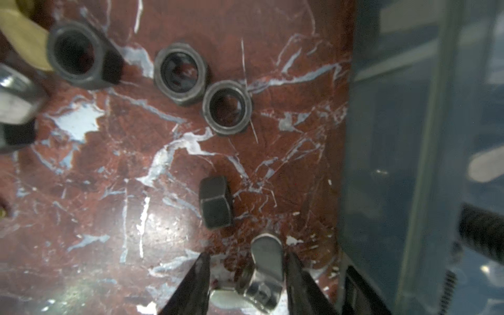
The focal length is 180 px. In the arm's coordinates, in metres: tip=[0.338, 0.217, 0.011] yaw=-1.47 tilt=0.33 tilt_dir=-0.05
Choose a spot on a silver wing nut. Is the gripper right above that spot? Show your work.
Silver wing nut: at (266, 259)
Where the gripper would land: (248, 259)
Error right in the picture ≈ 0.008 m
Error up in the picture ≈ 0.004 m
Picture right, in the arm's axes = (cos(yaw), sin(yaw)) = (cos(-1.47), sin(-1.47)) = (0.101, -0.995)
Picture up, in the arm's axes = (-sin(yaw), cos(yaw)) = (0.995, 0.101)
Move = error right × picture right + error up × picture up = 0.008 × (0.101, -0.995) + 0.004 × (0.995, 0.101) = (0.005, -0.008) m
Goal = tip + move = (0.338, 0.217) + (0.005, -0.008) = (0.343, 0.209) m
Distance to move = √(0.005² + (-0.008)²) = 0.009 m
Lined up (within 0.02 m)? 0.009 < 0.02, so yes
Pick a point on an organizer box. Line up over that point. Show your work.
Organizer box: at (382, 163)
Where the gripper would land: (248, 259)
Error right in the picture ≈ 0.047 m
Error up in the picture ≈ 0.053 m
Picture right, in the arm's axes = (cos(yaw), sin(yaw)) = (cos(-1.47), sin(-1.47)) = (0.101, -0.995)
Picture up, in the arm's axes = (-sin(yaw), cos(yaw)) = (0.995, 0.101)
Move = error right × picture right + error up × picture up = 0.047 × (0.101, -0.995) + 0.053 × (0.995, 0.101) = (0.057, -0.041) m
Goal = tip + move = (0.338, 0.217) + (0.057, -0.041) = (0.395, 0.176) m
Distance to move = √(0.057² + (-0.041)²) = 0.070 m
Lined up before the move (within 0.02 m)? 0.070 ≥ 0.02, so no
